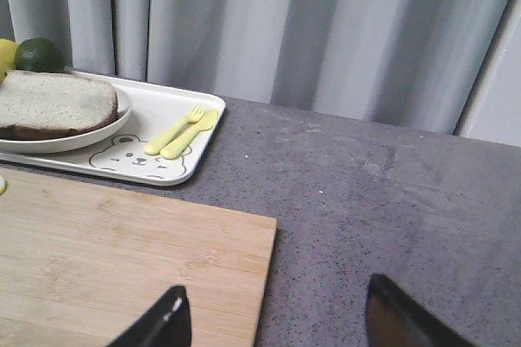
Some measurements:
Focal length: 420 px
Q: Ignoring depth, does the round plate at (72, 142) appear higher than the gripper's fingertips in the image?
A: yes
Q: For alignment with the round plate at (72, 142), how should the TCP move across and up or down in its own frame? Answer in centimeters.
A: left by 23.6 cm / down by 4.4 cm
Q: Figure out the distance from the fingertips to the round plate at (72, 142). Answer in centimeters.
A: 44.8 cm
